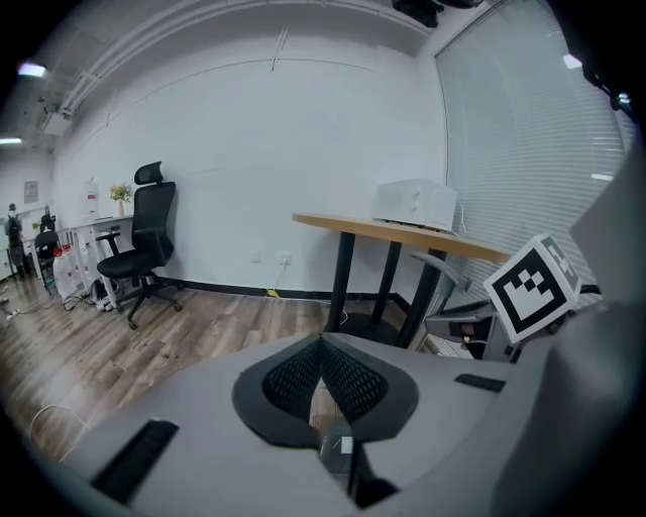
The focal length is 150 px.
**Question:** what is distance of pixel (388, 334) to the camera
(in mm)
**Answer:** 935

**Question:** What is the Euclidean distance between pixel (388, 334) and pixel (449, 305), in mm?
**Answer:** 456

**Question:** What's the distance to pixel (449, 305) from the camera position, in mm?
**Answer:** 792

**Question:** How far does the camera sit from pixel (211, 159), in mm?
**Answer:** 867

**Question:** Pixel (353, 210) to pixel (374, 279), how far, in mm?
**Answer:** 628

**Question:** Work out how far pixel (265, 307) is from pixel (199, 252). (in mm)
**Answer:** 742

